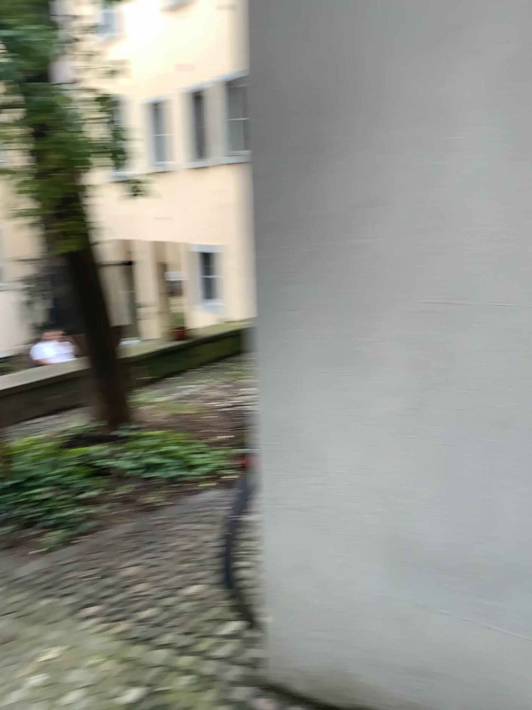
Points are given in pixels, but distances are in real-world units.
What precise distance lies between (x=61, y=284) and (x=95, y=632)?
2933 millimetres

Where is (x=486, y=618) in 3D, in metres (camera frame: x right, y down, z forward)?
(0.57, 0.68, 1.58)

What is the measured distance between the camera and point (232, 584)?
2.02 m

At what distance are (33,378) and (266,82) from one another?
3.68 meters

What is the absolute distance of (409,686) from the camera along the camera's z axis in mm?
1748

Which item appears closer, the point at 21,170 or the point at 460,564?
the point at 460,564

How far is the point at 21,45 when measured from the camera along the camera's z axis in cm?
263

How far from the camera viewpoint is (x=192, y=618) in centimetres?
252

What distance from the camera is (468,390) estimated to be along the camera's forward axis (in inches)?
57.8

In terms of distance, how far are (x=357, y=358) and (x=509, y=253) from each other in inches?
17.8

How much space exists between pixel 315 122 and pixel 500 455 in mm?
930

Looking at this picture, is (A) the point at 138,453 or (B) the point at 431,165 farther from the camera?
(A) the point at 138,453

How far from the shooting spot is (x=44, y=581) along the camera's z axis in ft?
9.74

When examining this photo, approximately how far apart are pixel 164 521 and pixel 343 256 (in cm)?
249

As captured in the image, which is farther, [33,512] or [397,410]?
[33,512]

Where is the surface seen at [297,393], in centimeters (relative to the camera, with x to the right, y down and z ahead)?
(9, 11, 171)

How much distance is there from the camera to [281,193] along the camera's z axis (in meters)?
1.60

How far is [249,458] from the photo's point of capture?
1.84m

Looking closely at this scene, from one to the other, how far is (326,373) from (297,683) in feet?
3.45

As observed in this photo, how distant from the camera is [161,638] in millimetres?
2403

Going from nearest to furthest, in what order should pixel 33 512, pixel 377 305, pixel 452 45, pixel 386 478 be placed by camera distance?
pixel 452 45
pixel 377 305
pixel 386 478
pixel 33 512

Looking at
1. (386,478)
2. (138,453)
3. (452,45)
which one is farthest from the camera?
(138,453)

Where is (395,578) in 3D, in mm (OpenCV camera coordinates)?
(357, 618, 1689)
